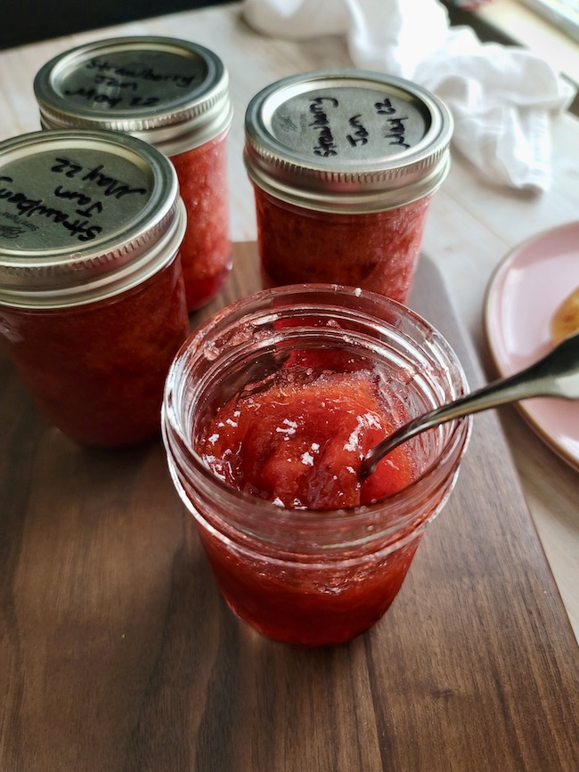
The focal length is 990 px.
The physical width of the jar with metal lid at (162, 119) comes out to 64 mm.
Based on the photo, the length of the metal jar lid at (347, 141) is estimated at 62 mm.
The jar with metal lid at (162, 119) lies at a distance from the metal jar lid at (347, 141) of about 61 mm.
